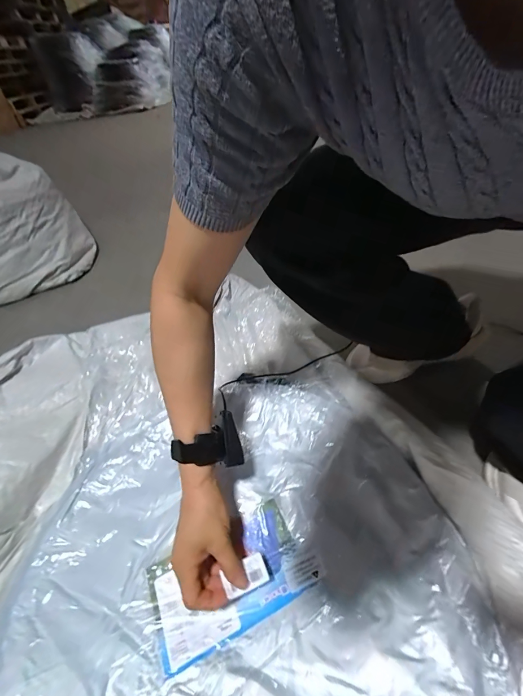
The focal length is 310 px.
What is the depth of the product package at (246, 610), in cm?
38.2
